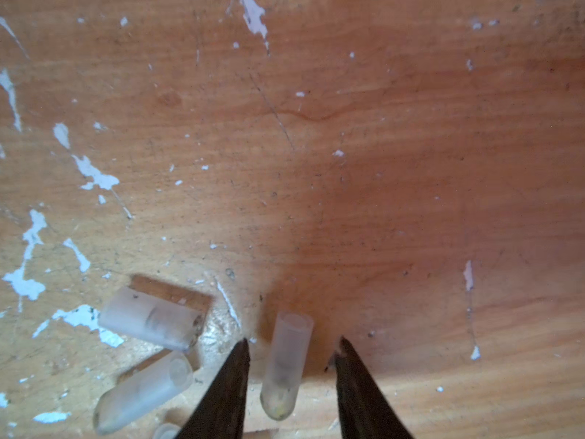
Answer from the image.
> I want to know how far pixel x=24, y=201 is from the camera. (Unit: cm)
about 10.3 centimetres
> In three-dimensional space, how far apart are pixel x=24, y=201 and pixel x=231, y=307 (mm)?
about 97 millimetres
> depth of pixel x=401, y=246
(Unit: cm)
about 10.5 centimetres
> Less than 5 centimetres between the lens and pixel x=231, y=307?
no
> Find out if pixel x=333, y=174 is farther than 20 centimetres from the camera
no
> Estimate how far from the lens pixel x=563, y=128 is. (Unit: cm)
about 10.0 centimetres
